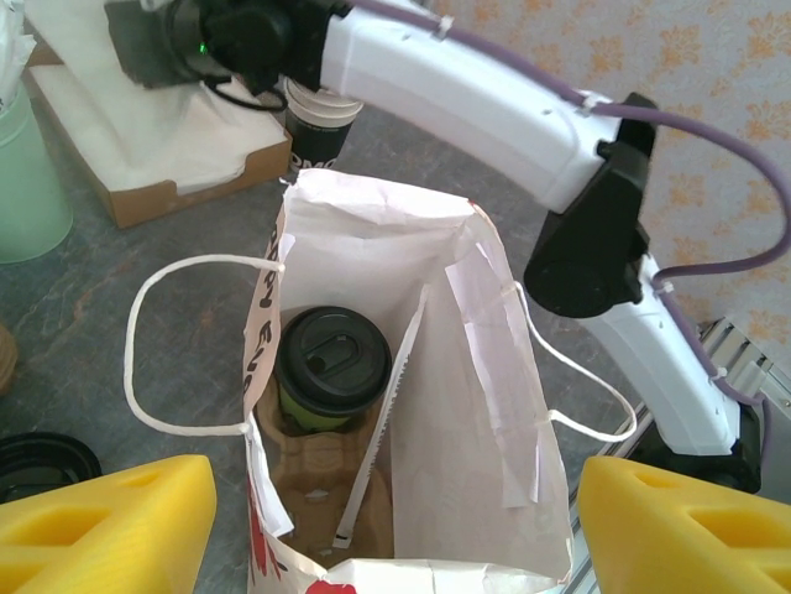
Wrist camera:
> how far sideways is the brown pulp carrier at column 326, row 477 from the tool tip
Options: 57 mm to the right | 57 mm to the left
57 mm to the left
> Is the brown pulp carrier at column 326, row 477 still farther away than 100 mm along the line the tool tip is pointing?
Options: No | Yes
Yes
